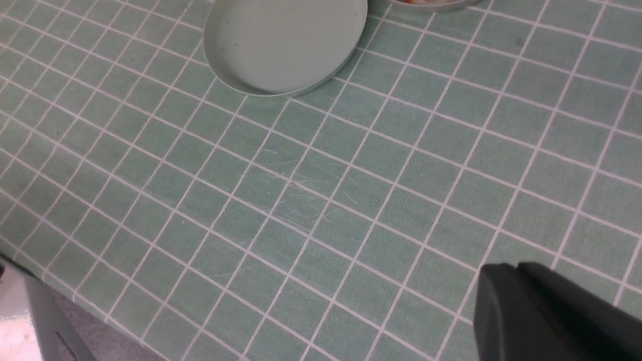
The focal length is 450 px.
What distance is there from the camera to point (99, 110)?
549 mm

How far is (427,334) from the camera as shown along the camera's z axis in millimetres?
369

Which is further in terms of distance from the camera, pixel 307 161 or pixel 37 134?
pixel 37 134

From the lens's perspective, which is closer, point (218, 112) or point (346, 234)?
point (346, 234)

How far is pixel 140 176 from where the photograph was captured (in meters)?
0.500

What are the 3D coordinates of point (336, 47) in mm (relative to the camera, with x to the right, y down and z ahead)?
(6, -149, 482)

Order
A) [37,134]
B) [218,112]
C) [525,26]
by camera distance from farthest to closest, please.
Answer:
[37,134], [218,112], [525,26]

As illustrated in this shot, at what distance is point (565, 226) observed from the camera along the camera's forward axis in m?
0.368

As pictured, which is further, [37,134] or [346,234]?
[37,134]

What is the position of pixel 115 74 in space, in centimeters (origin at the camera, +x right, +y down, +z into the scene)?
(-26.5, -14.1, 56.2)

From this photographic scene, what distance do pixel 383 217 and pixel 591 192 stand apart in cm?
17.0

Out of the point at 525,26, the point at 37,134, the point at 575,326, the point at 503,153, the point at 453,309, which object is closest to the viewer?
the point at 575,326

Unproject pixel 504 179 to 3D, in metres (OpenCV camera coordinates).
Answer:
(0.150, -0.008, 0.394)

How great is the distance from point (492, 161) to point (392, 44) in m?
0.163

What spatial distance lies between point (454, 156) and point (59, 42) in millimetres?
542

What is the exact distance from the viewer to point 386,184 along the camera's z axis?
16.58 inches

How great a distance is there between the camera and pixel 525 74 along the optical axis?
1.384 ft

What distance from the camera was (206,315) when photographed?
0.426 metres

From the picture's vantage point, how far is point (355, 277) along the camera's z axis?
40.0cm

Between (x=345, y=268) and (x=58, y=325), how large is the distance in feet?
1.142

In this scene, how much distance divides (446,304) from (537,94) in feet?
0.676

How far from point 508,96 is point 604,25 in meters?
0.109

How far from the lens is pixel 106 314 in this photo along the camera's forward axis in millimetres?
454
